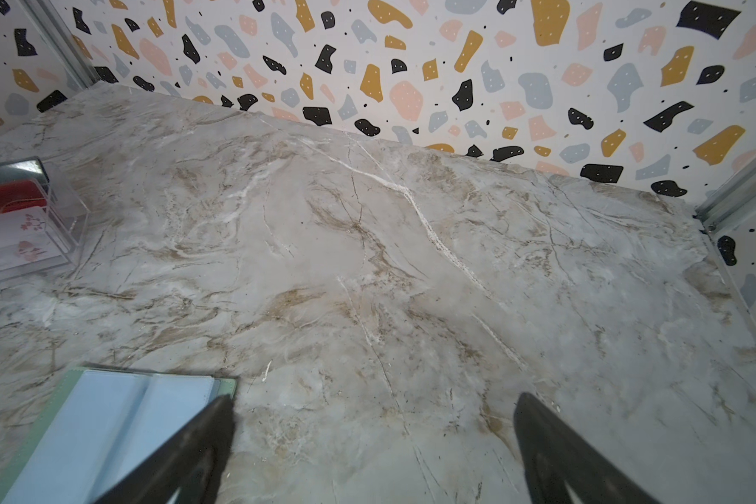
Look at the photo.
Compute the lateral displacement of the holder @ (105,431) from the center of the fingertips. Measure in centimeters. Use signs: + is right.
-22
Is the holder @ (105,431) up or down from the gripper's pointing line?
down
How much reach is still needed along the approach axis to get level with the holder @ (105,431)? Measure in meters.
0.09
